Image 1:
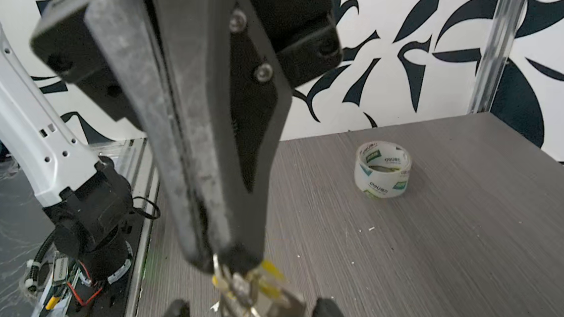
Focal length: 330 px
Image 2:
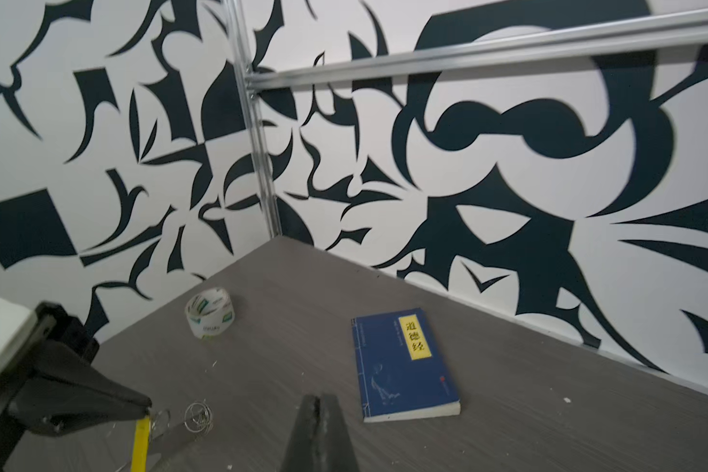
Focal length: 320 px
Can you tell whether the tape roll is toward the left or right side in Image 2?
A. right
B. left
B
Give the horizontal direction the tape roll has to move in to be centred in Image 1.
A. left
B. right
A
